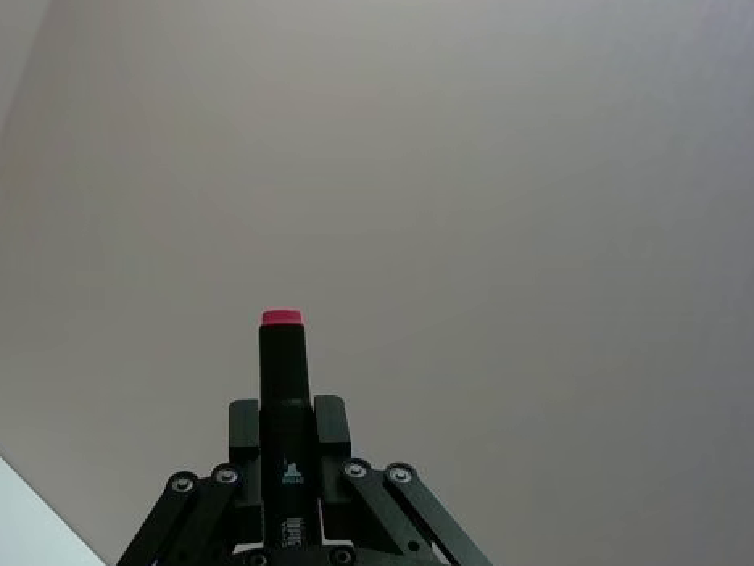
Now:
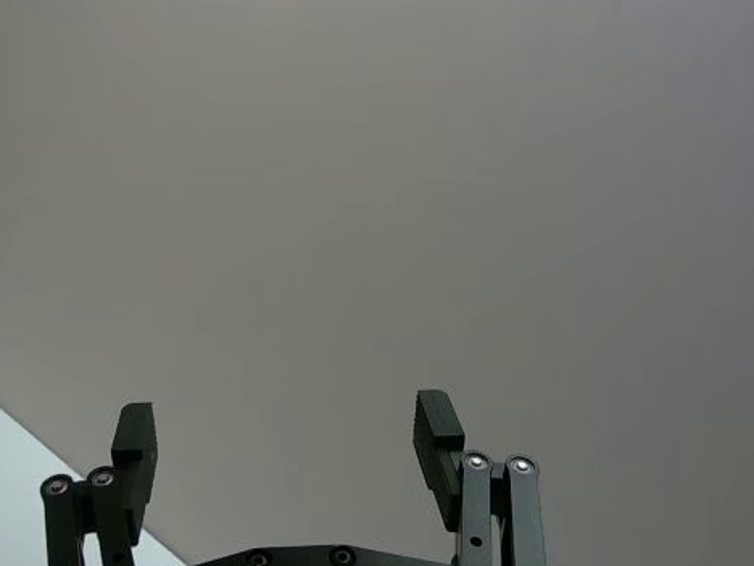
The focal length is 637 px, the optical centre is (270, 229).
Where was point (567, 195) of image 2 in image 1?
[569, 330]
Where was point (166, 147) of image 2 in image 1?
[206, 258]
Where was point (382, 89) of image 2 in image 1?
[403, 220]
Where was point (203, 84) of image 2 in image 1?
[242, 203]
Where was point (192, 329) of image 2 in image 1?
[221, 430]
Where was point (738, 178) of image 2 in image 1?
[724, 326]
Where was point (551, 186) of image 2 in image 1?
[555, 320]
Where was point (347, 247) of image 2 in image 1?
[367, 363]
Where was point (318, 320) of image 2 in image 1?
hidden
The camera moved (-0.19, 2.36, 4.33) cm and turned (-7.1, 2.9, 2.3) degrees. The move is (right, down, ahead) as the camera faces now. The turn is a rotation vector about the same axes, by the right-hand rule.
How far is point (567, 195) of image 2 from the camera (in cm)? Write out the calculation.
Same point in image 1: (569, 330)
Lens distortion: small
With the camera's turn undone = (569, 330) rotated by (7.1, -2.9, -2.3) degrees = (530, 238)
Parallax in y = 238 − 195 = 43 px
Pixels from centre = 238 − 229 = 9 px
Depth = (focal length × move down − pixels from centre × move ahead) ÷ parallax = (637 × 2.36 − 9 × 4.33) ÷ 43 = (1503.32 − 38.97) ÷ 43 = 1464.35 ÷ 43 = 34.1 cm
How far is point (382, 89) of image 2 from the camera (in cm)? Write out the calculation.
Same point in image 1: (403, 220)
Lens distortion: small
With the camera's turn undone = (403, 220) rotated by (7.1, -2.9, -2.3) degrees = (369, 136)
Parallax in y = 136 − 89 = 47 px
Pixels from centre = 136 − 229 = -93 px
Depth = (focal length × move down − pixels from centre × move ahead) ÷ parallax = (637 × 2.36 − (-93) × 4.33) ÷ 47 = (1503.32 − (-402.69)) ÷ 47 = 1906.01 ÷ 47 = 40.6 cm
